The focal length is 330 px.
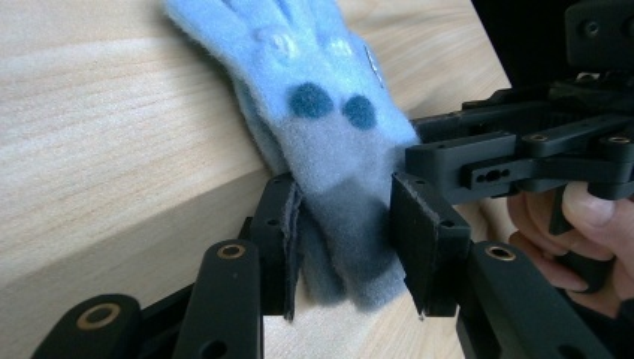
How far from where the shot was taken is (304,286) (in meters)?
0.096

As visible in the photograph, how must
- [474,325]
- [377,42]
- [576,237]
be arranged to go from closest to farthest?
[474,325] < [576,237] < [377,42]

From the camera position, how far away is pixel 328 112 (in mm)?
88

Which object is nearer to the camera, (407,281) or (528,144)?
(407,281)

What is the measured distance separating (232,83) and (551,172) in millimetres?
116

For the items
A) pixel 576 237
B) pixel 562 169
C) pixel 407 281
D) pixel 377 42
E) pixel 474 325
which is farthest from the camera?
pixel 377 42

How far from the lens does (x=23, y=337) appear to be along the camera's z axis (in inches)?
2.49

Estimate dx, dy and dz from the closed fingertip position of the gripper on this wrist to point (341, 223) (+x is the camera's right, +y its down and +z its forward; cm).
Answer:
(-0.3, 0.4, -2.6)

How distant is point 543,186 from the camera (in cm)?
11.8

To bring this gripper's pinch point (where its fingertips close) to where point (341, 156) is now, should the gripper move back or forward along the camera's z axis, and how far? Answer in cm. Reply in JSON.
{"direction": "back", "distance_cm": 2.4}

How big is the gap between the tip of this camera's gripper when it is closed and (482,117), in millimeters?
90

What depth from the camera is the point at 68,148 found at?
0.251 feet

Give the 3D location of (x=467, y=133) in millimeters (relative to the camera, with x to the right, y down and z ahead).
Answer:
(73, -22, 157)

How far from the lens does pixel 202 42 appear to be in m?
0.087

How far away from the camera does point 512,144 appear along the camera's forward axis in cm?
11.7

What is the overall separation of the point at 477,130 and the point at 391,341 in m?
0.106

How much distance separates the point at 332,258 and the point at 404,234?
0.021 m

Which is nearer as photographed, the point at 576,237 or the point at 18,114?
the point at 18,114

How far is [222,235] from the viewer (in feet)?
0.312

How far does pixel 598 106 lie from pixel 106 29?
0.187 meters

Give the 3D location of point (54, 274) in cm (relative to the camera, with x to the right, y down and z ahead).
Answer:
(-5.6, 2.0, 6.9)

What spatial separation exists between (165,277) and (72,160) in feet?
0.117

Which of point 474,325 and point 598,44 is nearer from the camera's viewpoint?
point 474,325

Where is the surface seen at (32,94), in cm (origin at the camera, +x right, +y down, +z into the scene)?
(-6.6, -2.0, 7.5)

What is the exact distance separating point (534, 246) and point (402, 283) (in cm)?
11.7

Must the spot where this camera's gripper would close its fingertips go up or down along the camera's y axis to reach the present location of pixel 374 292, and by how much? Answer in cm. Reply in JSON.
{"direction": "down", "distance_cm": 2.3}

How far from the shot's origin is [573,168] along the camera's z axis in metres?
0.111
